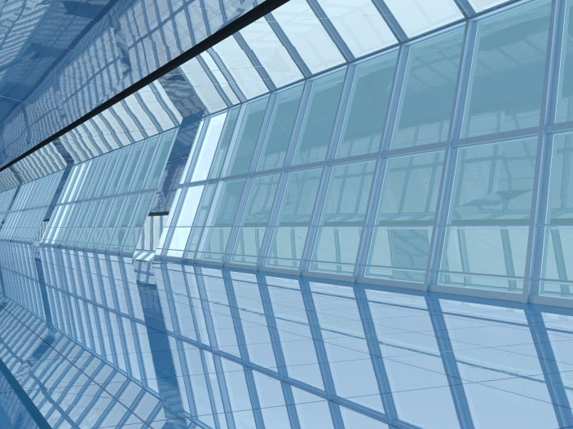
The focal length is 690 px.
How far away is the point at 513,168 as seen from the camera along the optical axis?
4760 centimetres

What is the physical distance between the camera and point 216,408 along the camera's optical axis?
13.1 feet

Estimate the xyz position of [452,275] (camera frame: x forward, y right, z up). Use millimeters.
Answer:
(44559, 9943, -3402)

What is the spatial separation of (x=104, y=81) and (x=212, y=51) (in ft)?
12.1

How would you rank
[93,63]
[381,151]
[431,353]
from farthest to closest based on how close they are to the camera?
[381,151] > [93,63] > [431,353]

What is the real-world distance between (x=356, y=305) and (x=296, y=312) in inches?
40.6

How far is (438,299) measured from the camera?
9.86 meters

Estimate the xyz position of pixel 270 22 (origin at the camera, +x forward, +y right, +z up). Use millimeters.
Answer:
(9388, -233, 2591)

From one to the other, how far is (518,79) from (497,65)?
73.0 inches

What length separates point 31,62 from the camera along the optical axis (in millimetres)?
13280

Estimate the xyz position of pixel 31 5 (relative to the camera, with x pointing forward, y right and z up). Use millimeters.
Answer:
(9954, -3840, 3012)

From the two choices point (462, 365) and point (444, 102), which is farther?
point (444, 102)

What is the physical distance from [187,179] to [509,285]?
3149 centimetres

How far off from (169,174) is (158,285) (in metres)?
9.87

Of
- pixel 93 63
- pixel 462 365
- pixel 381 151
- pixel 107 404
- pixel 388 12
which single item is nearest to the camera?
pixel 107 404

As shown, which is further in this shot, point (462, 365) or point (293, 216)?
point (293, 216)

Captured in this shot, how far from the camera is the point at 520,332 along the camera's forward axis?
22.4 feet

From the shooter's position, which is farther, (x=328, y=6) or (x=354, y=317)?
(x=328, y=6)

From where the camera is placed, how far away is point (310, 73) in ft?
53.5

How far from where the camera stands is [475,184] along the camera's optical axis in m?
46.0

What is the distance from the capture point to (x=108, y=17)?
9.88 m

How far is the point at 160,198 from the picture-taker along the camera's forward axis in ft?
70.6

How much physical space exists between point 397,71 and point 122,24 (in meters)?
5.89
